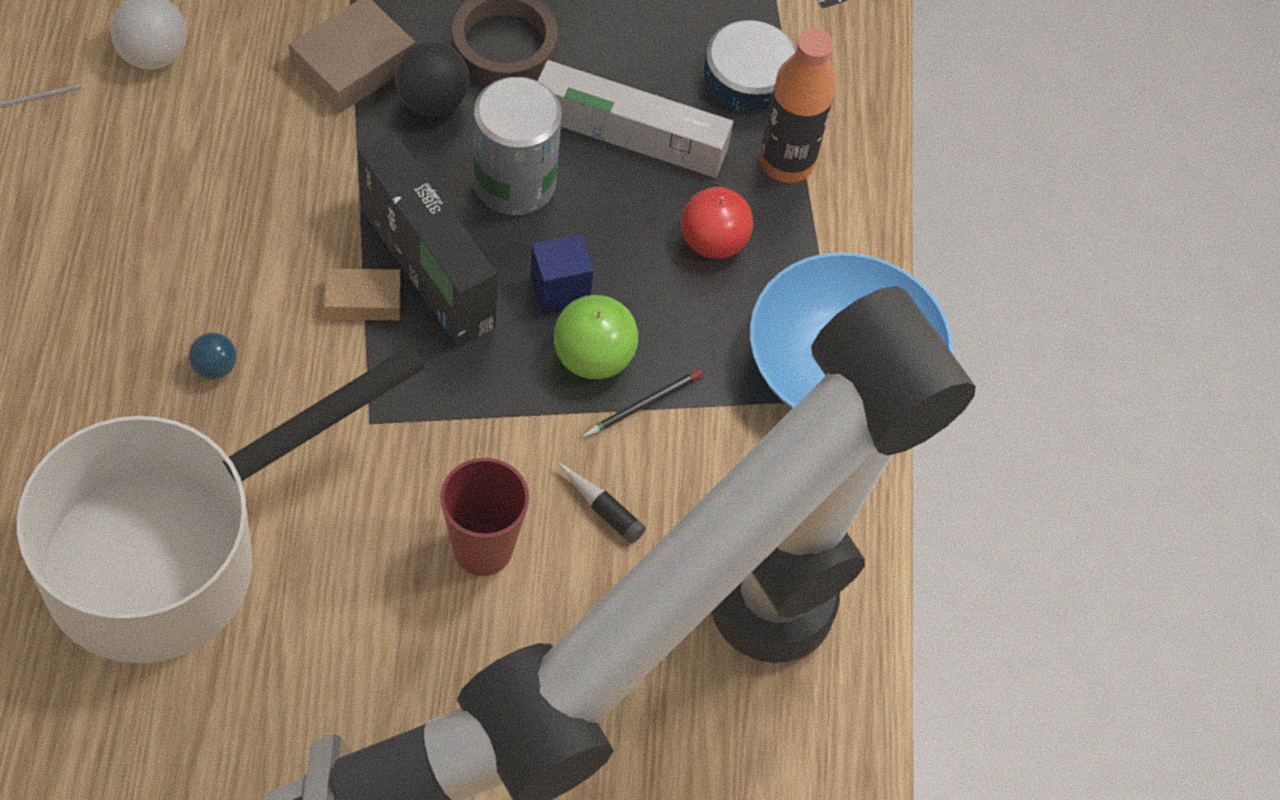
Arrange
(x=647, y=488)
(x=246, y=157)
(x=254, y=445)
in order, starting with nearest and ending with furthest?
1. (x=254, y=445)
2. (x=647, y=488)
3. (x=246, y=157)

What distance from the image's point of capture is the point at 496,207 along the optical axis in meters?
1.854

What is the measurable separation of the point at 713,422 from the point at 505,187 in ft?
0.901

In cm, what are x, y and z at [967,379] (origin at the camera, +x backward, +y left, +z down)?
(-138.0, -21.5, -1.3)

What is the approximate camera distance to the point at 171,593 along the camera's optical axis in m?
1.660

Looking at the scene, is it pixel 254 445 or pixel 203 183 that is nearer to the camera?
pixel 254 445

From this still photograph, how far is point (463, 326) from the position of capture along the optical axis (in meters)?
1.767

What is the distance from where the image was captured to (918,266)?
2.597 meters

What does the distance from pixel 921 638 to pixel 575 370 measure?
759 mm

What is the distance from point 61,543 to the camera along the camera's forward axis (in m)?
1.673

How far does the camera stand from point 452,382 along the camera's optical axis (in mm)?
1777

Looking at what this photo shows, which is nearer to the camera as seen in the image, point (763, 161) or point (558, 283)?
point (558, 283)

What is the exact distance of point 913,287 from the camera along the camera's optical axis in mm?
1809

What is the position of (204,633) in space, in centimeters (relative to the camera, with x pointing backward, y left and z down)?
(-163.1, 33.8, 18.1)

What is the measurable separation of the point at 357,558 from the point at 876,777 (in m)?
0.448

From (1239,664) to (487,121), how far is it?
1.134 meters

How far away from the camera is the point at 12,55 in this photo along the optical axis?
1906 mm

